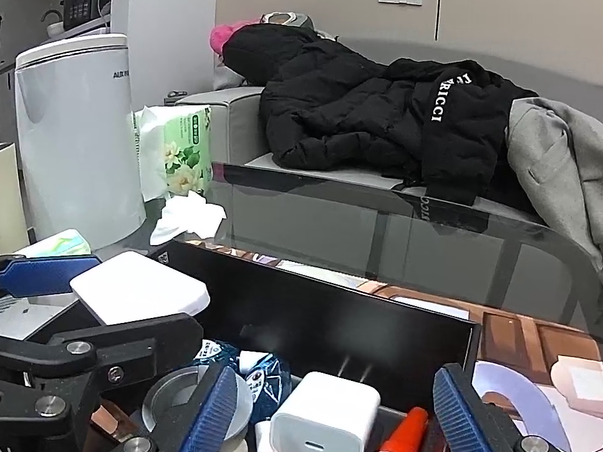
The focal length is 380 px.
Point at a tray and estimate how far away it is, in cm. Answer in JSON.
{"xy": [349, 312], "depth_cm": 18.2}
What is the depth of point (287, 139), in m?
0.849
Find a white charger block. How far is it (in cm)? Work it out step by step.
Pixel: (324, 421)
Edges: (279, 407), (369, 436)
Size in the image = sqrt((369 - 279)**2 + (436 - 407)**2) = 95 px
Real size ~ 4.1 cm
Depth = focal length * real size / size in the image = 380 * 4.1 / 95 = 16.4 cm
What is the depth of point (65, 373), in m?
0.075
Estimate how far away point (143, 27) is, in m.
1.112
